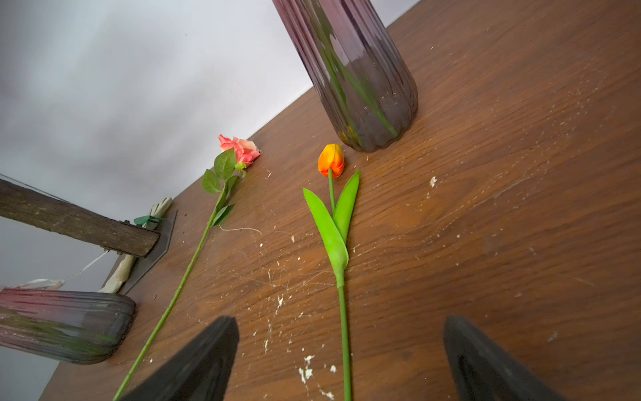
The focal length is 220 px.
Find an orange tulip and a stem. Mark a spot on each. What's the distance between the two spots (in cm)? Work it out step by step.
Orange tulip: at (332, 159), depth ≈ 27.6 cm
Stem: at (341, 288), depth ≈ 20.1 cm
Gap across the image ≈ 12.1 cm
Depth gap = 27.6 − 20.1 = 7.5 cm
Total distance = √(gap across the image² + depth gap²) = √(12.1² + 7.5²) = 14.2 cm
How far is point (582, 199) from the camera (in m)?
0.141
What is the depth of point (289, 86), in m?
0.518
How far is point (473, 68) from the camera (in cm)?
25.0
